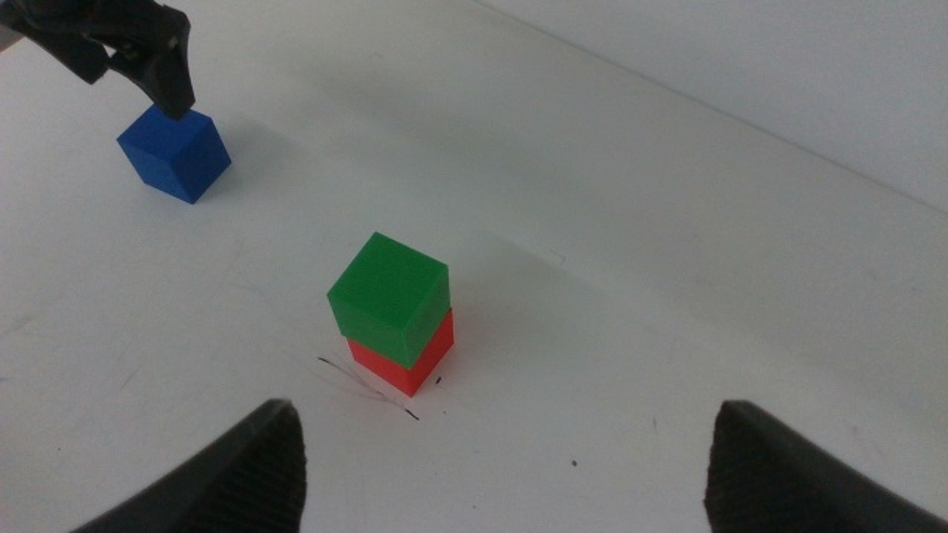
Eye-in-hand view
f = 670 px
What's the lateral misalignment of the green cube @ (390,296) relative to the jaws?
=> Probably 5.3 centimeters to the left.
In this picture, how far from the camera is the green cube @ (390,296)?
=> Approximately 38.0 centimeters.
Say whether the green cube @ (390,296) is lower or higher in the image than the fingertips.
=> In the image, the green cube @ (390,296) appears higher than the fingertips.
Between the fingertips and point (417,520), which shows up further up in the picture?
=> In the picture, the fingertips appear further up.
